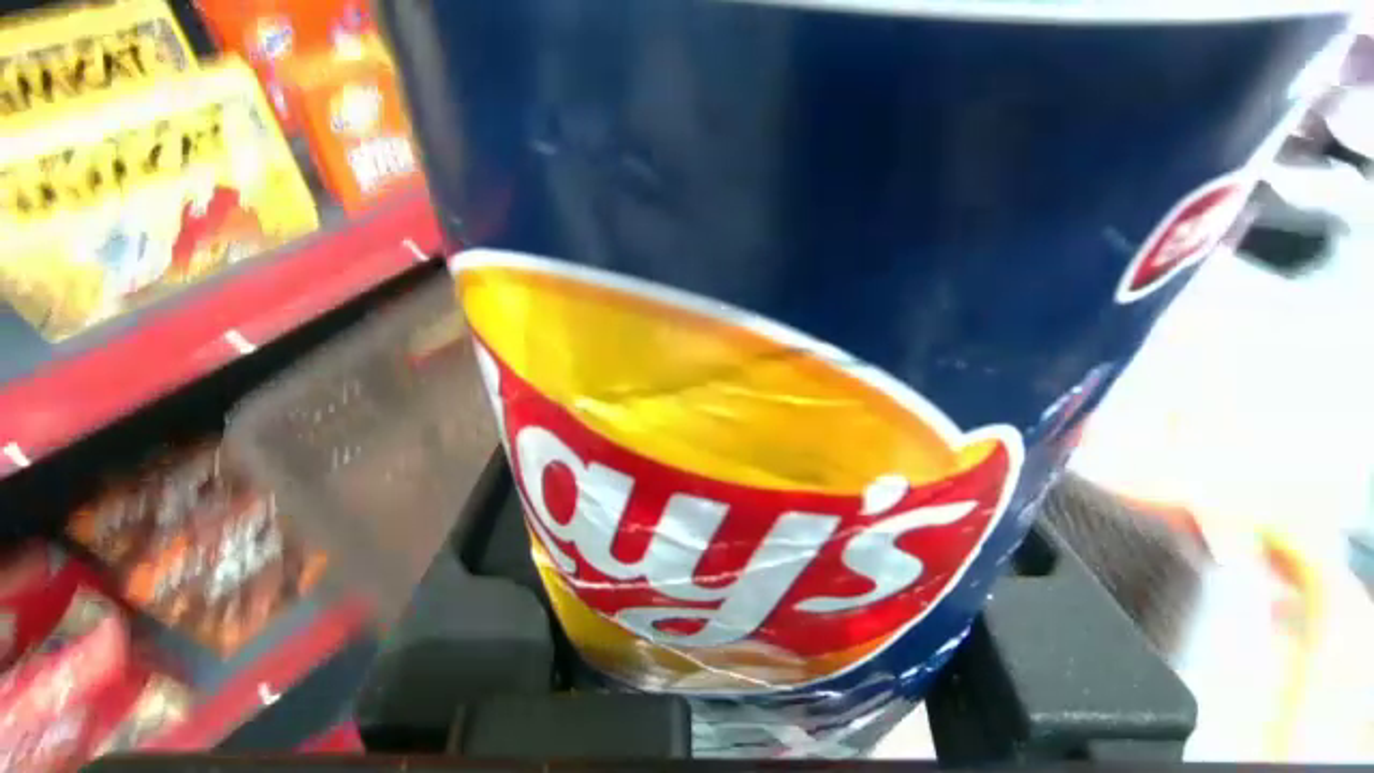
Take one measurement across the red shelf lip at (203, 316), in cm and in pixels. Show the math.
Physical size ~ 5.0 cm
Endpoints: (190, 289), (227, 362)
Size in the image = sqrt((227 - 190)**2 + (362 - 289)**2) = 82 px
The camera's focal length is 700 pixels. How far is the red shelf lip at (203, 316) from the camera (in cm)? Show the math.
Depth = focal length * physical size / size in the image = 700 * 5.0 / 82 = 42.7 cm
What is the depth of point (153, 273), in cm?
42.5
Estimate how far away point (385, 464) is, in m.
0.51
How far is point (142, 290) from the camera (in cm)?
42.3
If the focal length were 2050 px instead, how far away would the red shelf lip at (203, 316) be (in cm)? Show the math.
Depth = focal length * physical size / size in the image = 2050 * 5.0 / 82 = 125.0 cm
